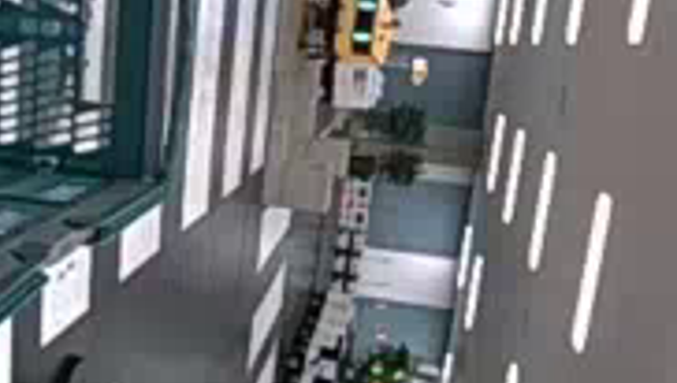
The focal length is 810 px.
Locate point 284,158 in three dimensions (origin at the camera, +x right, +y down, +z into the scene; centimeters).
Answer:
(-48.5, -28.8, 697.5)

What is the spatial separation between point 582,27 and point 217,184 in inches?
187.19

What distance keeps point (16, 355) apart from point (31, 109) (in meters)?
2.08

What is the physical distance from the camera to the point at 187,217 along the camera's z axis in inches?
166.51

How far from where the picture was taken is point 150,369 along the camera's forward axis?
3.91 m

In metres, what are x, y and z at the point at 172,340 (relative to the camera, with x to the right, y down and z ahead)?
(-0.903, 0.807, 4.291)

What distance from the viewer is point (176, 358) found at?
4406mm

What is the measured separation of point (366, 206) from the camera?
1165.2cm

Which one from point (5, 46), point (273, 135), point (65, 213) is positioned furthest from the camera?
point (273, 135)

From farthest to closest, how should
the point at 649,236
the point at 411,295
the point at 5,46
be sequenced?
the point at 411,295
the point at 649,236
the point at 5,46

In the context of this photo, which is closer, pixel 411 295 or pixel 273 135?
pixel 273 135

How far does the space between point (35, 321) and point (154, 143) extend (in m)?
2.18

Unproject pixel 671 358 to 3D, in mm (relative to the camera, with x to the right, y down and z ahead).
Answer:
(1794, 918, 4648)

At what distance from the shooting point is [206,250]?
484.2cm

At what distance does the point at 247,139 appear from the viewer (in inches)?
221.84

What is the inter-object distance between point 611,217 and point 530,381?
7.674 feet

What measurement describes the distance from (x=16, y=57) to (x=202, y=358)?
4786 millimetres

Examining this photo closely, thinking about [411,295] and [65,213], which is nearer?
[65,213]

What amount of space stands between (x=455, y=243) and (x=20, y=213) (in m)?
11.26

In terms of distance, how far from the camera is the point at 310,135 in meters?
8.31

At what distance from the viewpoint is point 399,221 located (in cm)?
1165.1

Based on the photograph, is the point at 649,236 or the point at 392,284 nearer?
the point at 649,236

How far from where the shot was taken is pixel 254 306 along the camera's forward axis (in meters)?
7.09
